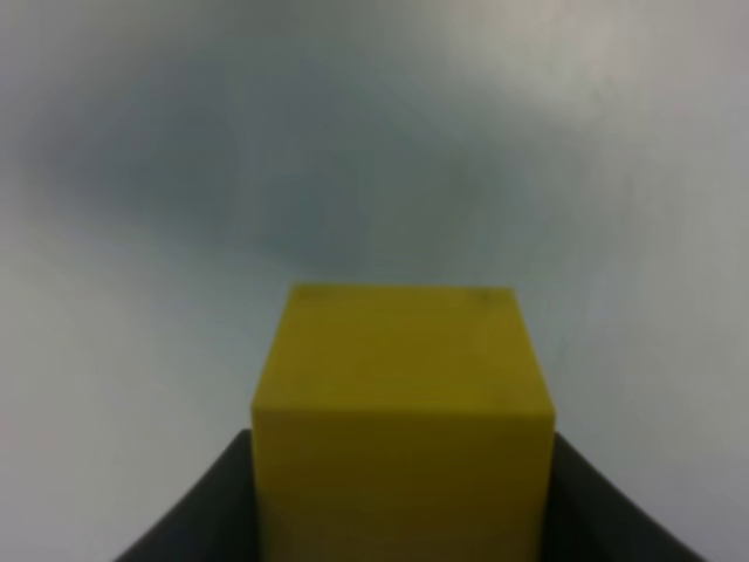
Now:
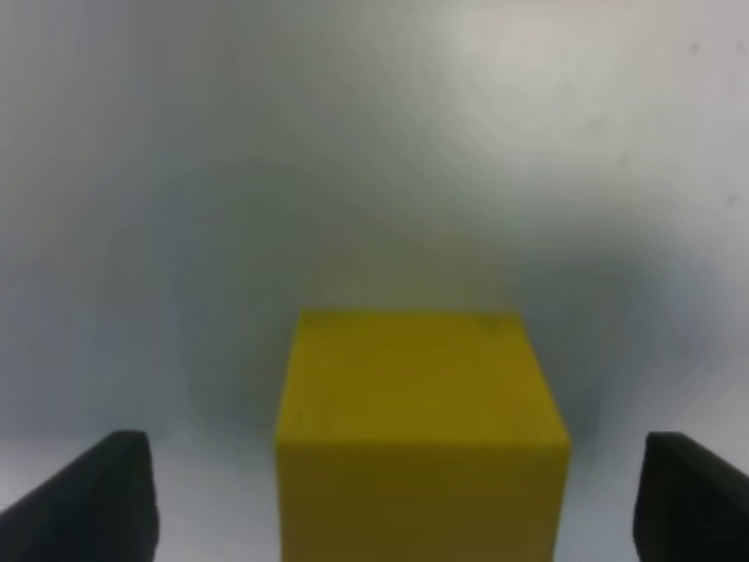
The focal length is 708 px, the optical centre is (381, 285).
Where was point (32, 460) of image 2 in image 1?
out of view
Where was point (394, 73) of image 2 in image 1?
out of view
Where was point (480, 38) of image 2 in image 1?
out of view
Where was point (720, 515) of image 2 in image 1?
on the gripper
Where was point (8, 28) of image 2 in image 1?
out of view
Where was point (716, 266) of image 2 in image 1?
out of view
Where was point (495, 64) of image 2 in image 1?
out of view
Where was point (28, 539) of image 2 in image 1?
on the gripper
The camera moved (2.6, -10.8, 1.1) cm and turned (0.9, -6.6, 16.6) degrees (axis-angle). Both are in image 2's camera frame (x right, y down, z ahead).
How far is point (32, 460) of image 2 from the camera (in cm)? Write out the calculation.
In image 1: out of view, so can't triangulate
Depth ≈ 15.2 cm
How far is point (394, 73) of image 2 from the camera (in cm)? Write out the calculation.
In image 1: out of view, so can't triangulate
Depth ≈ 11.4 cm
